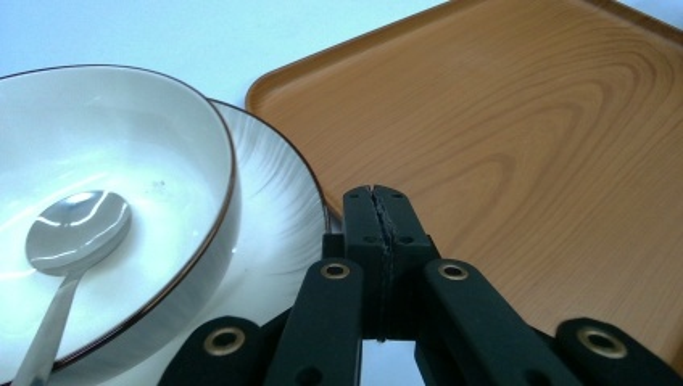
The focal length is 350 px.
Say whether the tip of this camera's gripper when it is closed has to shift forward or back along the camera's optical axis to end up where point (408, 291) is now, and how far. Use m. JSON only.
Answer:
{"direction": "back", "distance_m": 0.032}

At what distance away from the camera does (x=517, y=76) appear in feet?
0.91

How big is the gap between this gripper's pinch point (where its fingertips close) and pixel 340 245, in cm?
2.5

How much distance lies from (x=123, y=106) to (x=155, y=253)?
6.4cm

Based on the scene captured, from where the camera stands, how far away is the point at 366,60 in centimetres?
27.5

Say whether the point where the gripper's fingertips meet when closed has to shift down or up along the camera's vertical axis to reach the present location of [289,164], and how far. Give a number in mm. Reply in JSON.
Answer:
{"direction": "up", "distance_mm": 22}

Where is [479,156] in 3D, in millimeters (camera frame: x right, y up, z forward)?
(88, 23, 224)

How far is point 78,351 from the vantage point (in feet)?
0.26

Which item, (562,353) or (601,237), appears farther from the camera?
(601,237)

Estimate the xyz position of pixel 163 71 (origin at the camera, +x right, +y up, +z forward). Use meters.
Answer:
(-0.133, 0.091, 0.259)

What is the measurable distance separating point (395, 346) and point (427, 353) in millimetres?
90

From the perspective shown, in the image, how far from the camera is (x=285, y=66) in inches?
9.76

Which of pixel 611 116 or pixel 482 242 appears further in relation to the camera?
pixel 611 116

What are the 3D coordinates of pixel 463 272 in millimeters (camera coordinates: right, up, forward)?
(25, -17, 73)

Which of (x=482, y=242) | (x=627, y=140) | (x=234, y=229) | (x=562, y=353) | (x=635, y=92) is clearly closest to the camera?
(x=562, y=353)

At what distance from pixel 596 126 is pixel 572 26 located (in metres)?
0.14

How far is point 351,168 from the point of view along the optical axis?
0.21m

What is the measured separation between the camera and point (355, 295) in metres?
0.07

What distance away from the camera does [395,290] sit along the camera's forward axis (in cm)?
8.1

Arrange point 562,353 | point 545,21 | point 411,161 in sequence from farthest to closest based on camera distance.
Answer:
point 545,21 → point 411,161 → point 562,353

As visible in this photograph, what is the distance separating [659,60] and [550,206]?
0.742 ft

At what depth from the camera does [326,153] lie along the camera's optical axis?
217mm

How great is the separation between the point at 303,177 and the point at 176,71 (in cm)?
16.1

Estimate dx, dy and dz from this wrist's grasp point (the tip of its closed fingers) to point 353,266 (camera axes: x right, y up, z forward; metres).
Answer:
(-0.007, -0.008, -0.039)

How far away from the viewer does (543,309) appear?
169 mm

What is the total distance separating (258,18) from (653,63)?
34.7 centimetres

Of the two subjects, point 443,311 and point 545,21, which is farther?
point 545,21
